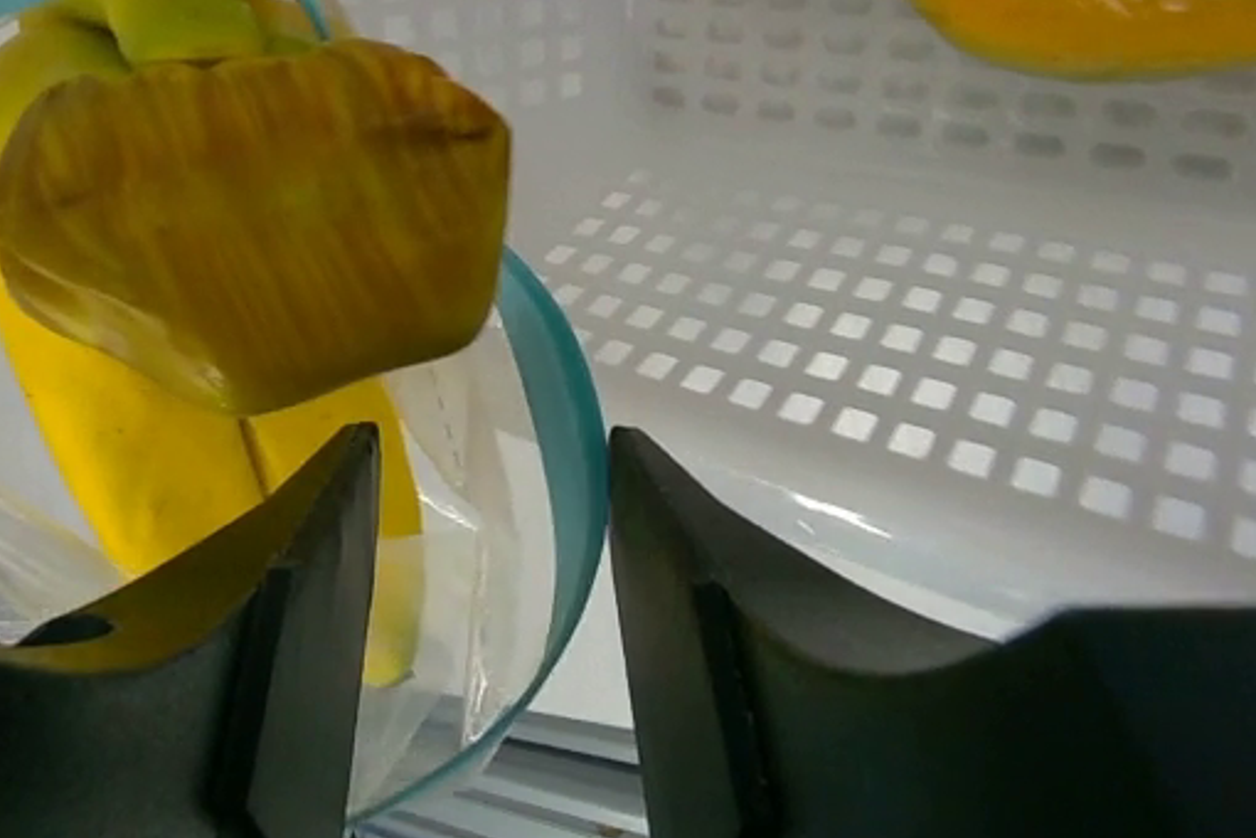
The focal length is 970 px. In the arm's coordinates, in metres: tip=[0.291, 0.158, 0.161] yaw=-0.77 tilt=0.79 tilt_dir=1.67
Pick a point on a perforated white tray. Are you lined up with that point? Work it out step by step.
Perforated white tray: at (922, 289)
Going straight down, the gripper lands at: (752, 273)
Error right in the image: about 0.034 m
Error up in the image: about -0.001 m
Image right, in the arm's axes = (cos(yaw), sin(yaw)) = (cos(-0.77), sin(-0.77)) = (0.718, -0.696)
Image up, in the arm's axes = (-sin(yaw), cos(yaw)) = (0.696, 0.718)
Move = error right * image right + error up * image up = 0.034 * (0.718, -0.696) + (-0.001) * (0.696, 0.718) = (0.024, -0.024) m
Target = tip + move = (0.291, 0.158) + (0.024, -0.024) = (0.315, 0.134) m
Length of the move = sqrt(0.024^2 + (-0.024)^2) = 0.034 m
Lined up (within 0.02 m)? 0.034 >= 0.02, so no
